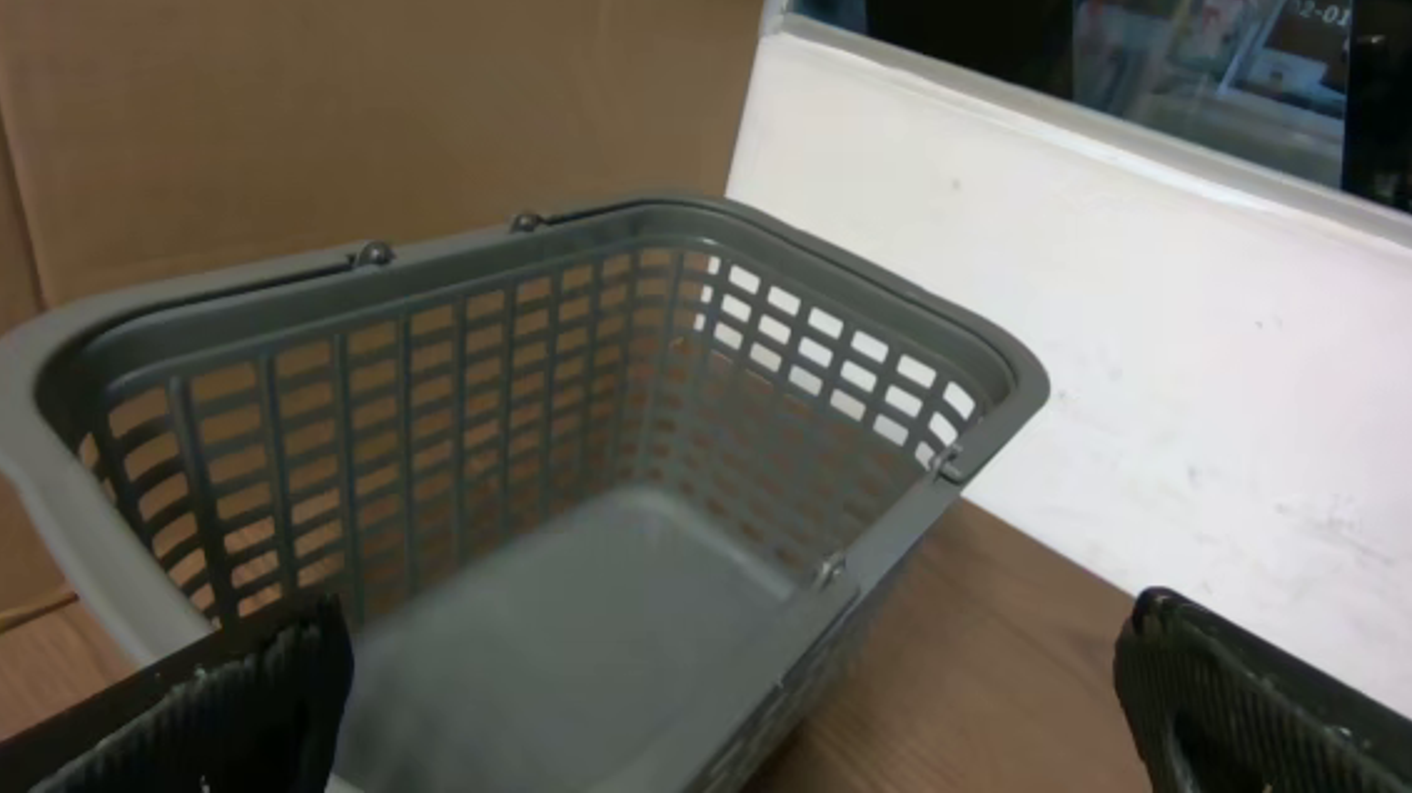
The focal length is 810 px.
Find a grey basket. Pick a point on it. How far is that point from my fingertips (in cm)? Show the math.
Where the fingertips would meet: at (722, 632), depth ~ 9.5 cm
Grey basket: at (637, 380), depth ~ 62.1 cm
Forward = object depth - fingertip depth = 62.1 - 9.5 = 52.6 cm
Right of the fingertips ~ -7.0 cm
Down from the fingertips ~ -0.7 cm
Total distance = sqrt(forward**2 + right**2 + down**2) = sqrt(52.6**2 + (-7.0)**2 + (-0.7)**2) = 53.1 cm
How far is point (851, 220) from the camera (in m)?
0.812
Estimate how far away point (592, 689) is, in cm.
50.9
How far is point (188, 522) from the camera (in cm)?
38.5
